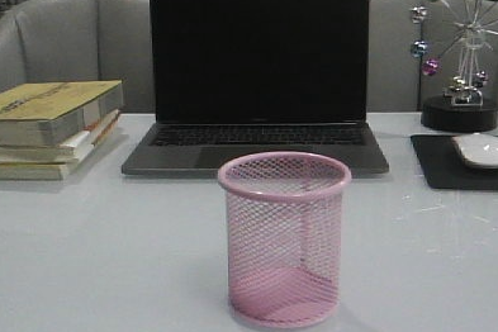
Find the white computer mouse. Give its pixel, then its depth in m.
(477, 151), 0.705 m
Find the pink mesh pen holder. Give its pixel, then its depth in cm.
(285, 209), 38.5 cm
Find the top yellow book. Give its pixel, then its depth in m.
(39, 117), 0.696 m
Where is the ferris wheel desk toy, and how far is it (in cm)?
(470, 22), 85.6 cm
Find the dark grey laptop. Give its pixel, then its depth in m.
(246, 61), 0.869 m
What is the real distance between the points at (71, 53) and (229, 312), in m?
0.966
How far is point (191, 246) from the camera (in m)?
0.547
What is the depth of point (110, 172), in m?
0.726
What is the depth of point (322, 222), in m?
0.397
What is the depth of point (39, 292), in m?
0.475
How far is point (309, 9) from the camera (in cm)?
85.3
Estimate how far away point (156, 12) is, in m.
0.857
